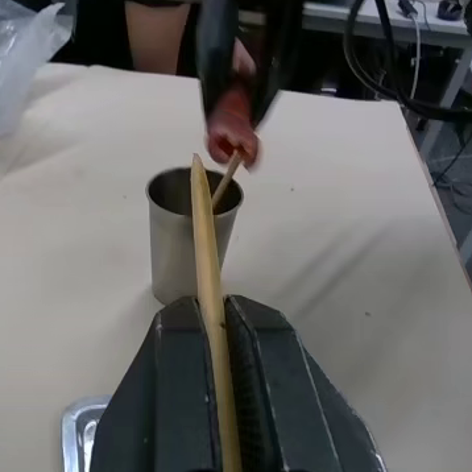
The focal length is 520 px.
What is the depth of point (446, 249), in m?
0.433
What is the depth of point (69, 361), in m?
0.321
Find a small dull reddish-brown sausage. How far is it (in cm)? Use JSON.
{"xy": [232, 133], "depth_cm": 18.6}
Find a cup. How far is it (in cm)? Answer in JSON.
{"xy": [168, 191], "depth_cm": 34.5}
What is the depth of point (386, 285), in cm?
39.0
